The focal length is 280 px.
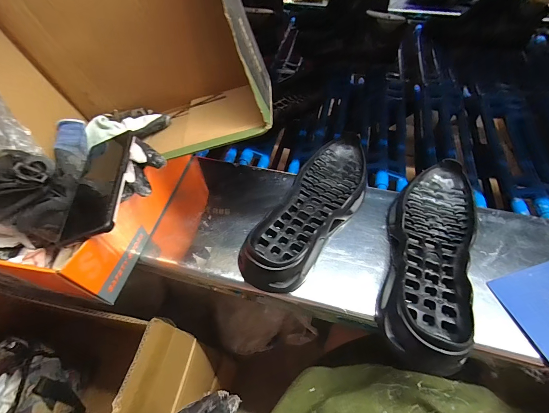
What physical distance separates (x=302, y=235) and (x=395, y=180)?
0.258m

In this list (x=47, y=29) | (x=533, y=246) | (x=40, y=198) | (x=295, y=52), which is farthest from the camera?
(x=295, y=52)

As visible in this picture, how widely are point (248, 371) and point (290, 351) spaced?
0.163 metres

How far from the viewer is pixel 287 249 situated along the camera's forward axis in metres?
0.397

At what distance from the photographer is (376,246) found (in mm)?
426

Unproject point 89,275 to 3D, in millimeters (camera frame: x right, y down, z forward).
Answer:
(-222, 83, 330)

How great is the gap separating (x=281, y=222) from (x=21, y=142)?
371mm

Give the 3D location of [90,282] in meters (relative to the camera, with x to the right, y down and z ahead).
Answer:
(-0.224, 0.093, 0.334)

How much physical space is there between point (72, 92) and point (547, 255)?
77.5 centimetres

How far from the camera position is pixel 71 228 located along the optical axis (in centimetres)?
35.9

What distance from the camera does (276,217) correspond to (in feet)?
1.396

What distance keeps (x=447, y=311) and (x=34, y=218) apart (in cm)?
51.1

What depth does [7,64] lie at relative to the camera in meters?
0.381

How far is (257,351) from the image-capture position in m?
0.946

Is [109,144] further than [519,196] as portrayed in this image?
No

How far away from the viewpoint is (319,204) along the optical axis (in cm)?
45.6

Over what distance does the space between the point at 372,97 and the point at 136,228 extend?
0.640m

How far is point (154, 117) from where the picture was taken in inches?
16.86

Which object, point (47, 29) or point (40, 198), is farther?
point (47, 29)

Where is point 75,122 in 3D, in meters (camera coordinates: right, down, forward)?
(-0.306, -0.129, 0.424)

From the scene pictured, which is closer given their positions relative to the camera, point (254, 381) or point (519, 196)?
point (519, 196)

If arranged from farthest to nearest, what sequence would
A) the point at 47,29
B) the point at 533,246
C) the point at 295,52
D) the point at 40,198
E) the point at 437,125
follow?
the point at 295,52 → the point at 437,125 → the point at 533,246 → the point at 47,29 → the point at 40,198

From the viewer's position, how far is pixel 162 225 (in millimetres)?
484
